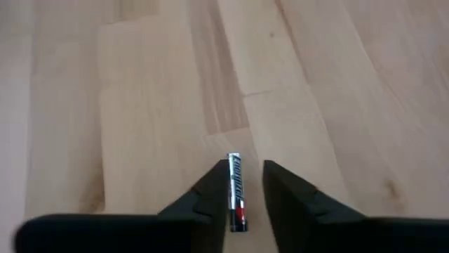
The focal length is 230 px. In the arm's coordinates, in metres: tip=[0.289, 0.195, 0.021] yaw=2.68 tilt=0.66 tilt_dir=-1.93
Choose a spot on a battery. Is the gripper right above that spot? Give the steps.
Battery: at (237, 215)
Going straight down, the gripper lands at: (246, 171)
Offset right in the picture ≈ -0.006 m
Offset up in the picture ≈ -0.023 m
Picture right, in the arm's axes = (cos(yaw), sin(yaw)) = (cos(2.68), sin(2.68)) = (-0.895, 0.445)
Picture up, in the arm's axes = (-sin(yaw), cos(yaw)) = (-0.445, -0.895)
Move = offset right × picture right + offset up × picture up = -0.006 × (-0.895, 0.445) + (-0.023) × (-0.445, -0.895) = (0.016, 0.018) m
Target = tip + move = (0.289, 0.195) + (0.016, 0.018) = (0.305, 0.213) m
Length of the move = √(0.016² + 0.018²) = 0.024 m
Lined up (within 0.02 m)? 0.024 ≥ 0.02, so no
